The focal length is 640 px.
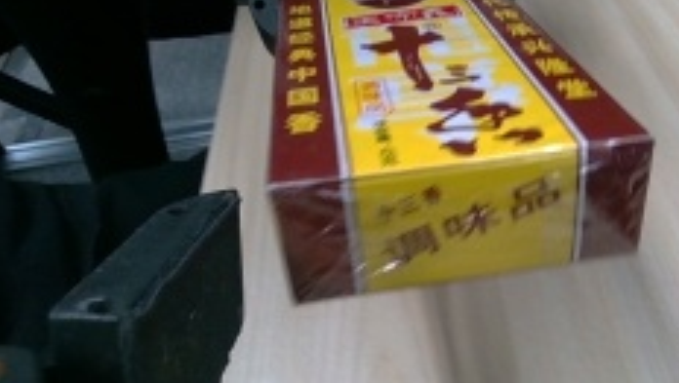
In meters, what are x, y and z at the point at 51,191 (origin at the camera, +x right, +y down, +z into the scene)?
(-0.162, 0.000, 0.377)

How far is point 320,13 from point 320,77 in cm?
3.9

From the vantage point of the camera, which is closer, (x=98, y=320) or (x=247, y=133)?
(x=98, y=320)

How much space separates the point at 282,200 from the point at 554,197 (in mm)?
43

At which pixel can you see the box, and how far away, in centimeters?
(449,168), 9.7 centimeters

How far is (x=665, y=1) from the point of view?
27.9 cm

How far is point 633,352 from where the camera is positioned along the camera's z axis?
6.74 inches

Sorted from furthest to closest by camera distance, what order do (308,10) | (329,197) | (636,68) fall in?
(636,68) > (308,10) > (329,197)

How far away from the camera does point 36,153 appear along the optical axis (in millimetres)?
1427

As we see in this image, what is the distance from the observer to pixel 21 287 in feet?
0.937

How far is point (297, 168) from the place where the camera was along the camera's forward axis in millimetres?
101

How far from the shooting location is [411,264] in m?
0.104

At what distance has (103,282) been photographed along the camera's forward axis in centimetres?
7.2

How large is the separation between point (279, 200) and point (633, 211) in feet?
0.190

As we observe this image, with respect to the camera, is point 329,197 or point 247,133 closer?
point 329,197

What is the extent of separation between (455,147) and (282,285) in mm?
128

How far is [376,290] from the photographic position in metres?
0.106

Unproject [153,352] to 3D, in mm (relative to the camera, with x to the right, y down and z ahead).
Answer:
(-19, 17, 69)
